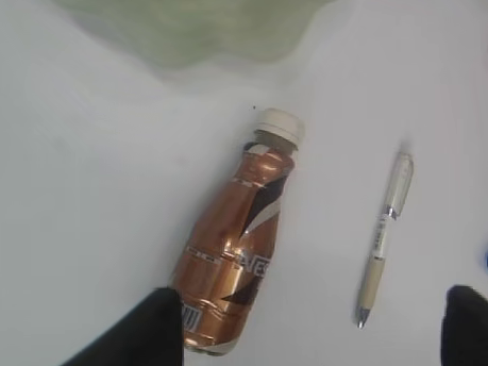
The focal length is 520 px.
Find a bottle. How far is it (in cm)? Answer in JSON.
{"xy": [223, 263], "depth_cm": 32.8}
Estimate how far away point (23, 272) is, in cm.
35.5
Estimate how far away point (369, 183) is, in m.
0.408
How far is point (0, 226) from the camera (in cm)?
35.1
